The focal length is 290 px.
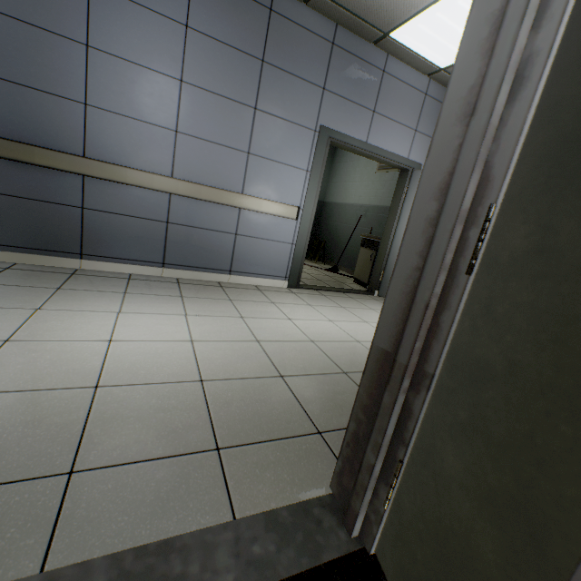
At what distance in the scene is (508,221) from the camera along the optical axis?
655 mm

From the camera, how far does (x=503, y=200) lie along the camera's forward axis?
67 centimetres

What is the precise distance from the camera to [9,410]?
3.90ft

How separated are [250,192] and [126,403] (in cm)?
290

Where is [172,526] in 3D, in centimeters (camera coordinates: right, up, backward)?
(-36, -73, -90)

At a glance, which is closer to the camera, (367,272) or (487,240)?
(487,240)

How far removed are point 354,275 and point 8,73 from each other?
5201 millimetres

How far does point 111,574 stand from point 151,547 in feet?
0.33

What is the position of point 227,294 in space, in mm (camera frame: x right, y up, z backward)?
(-724, -47, -3332)

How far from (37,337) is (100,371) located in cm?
56

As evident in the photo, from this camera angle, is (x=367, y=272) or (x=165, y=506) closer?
(x=165, y=506)

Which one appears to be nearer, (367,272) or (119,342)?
(119,342)

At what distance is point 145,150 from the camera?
10.1ft

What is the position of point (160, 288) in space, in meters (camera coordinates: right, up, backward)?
(-1.37, 0.02, -3.06)

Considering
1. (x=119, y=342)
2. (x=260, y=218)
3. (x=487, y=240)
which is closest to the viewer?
(x=487, y=240)

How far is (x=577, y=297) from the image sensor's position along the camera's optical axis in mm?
517

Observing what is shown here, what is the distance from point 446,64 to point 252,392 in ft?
15.4

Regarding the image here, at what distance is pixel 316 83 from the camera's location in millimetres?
3574

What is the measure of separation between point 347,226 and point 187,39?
195 inches

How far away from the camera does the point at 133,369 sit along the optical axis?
5.34 ft

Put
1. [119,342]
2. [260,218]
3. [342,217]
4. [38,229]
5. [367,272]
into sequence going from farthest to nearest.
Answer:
[342,217], [367,272], [260,218], [38,229], [119,342]

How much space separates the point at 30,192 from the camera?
2.81 metres

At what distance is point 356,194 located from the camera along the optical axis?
6910 mm
